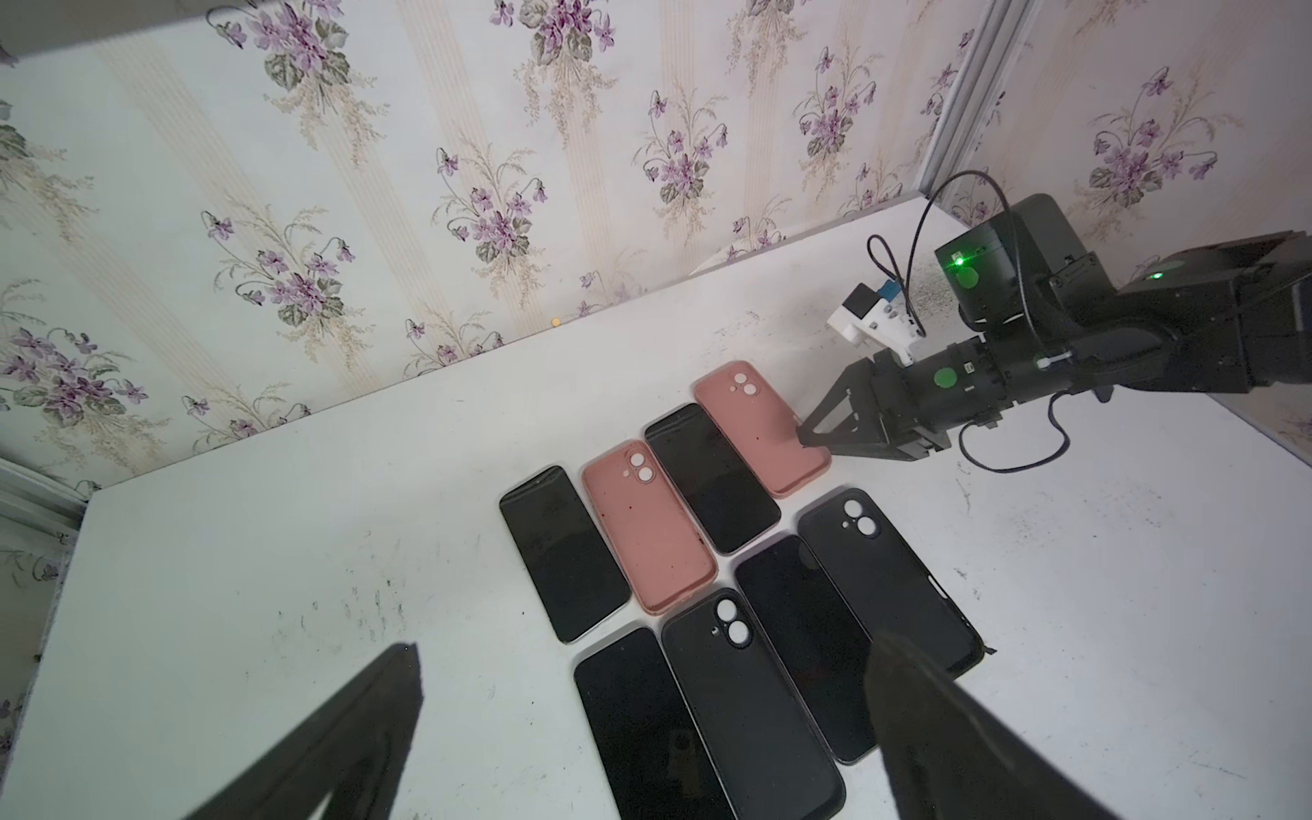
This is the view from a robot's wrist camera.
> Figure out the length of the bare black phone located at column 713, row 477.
~14 cm
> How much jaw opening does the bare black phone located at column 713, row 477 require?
~7 cm
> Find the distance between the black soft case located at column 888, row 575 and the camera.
~39 cm
